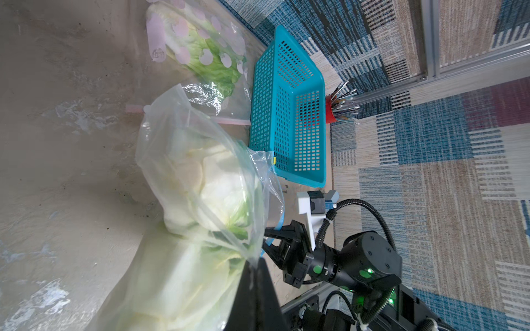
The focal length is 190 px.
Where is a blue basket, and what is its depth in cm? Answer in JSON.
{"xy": [288, 116], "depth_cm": 62.2}
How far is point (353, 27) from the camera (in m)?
0.537
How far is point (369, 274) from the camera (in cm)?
28.1
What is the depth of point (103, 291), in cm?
25.1
